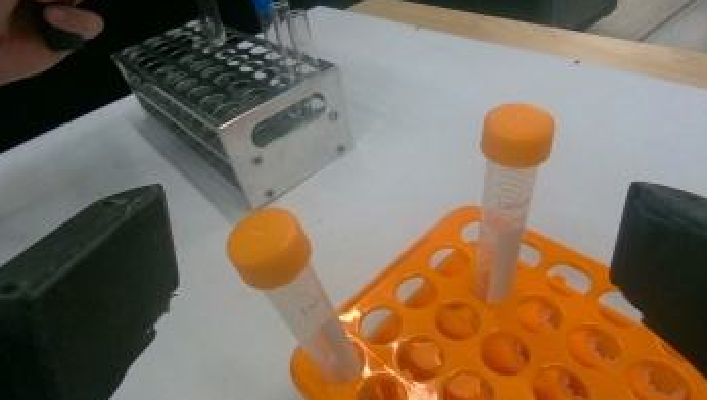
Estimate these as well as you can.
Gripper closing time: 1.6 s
Prompt: What's the camera-distance offset of the metal rack near column 236, row 101 beyond the orange rack near column 499, row 364?
Response: ~14.0 centimetres

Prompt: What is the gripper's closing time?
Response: 1.6 seconds

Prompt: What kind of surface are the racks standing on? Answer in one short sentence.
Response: They are standing on a flat, pale tabletop.

Prompt: Is the spot at pixel column 399, row 323 farther from the camera than the spot at pixel column 264, row 23?
Response: No

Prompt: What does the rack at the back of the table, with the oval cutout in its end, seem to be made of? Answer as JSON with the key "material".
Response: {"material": "metal"}

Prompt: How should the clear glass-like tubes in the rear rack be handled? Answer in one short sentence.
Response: Grip them gently and lift them straight up so they don't crack.

